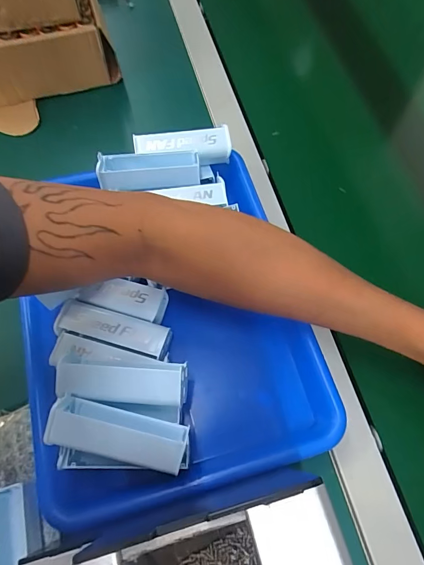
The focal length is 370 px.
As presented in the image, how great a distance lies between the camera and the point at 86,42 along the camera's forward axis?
0.452m

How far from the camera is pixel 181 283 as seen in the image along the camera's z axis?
28.7cm

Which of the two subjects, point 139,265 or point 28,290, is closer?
point 28,290

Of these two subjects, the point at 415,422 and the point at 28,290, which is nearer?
the point at 28,290

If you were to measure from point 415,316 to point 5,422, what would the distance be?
0.350 m

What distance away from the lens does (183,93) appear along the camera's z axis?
0.661m

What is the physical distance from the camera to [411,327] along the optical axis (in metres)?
0.268

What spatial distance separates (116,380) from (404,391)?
0.303 m

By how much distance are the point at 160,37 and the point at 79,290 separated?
0.480 meters

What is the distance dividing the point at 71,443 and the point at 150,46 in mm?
633

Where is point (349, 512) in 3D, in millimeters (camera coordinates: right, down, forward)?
(114, 191, 292)

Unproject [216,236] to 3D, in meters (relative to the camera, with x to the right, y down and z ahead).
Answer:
(0.003, -0.031, 0.257)

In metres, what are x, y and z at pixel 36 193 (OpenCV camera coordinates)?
(-0.107, -0.053, 0.228)

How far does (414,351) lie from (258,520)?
186 mm

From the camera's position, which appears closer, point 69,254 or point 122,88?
point 69,254

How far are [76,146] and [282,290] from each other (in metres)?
0.354

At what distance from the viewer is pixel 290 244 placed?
0.272 meters

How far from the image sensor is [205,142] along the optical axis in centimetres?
39.6

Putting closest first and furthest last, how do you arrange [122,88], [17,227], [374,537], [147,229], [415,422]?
[17,227] < [147,229] < [374,537] < [415,422] < [122,88]

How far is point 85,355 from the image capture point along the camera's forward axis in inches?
12.58

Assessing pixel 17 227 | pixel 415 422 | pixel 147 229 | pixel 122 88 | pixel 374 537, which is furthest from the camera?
pixel 122 88

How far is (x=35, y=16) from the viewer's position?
1.380 feet

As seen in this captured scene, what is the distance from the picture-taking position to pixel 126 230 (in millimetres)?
251
